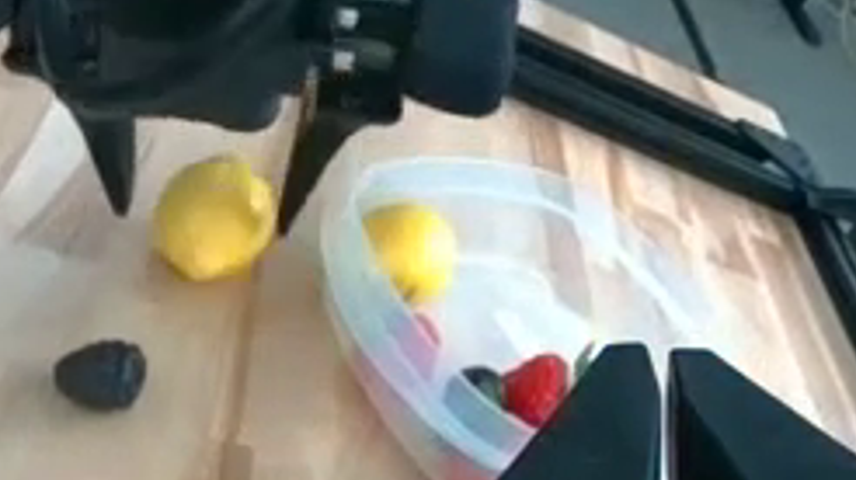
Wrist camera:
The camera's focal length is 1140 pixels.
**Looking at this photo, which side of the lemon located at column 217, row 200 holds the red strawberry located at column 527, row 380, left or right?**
right

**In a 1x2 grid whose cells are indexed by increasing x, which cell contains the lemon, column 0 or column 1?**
column 0

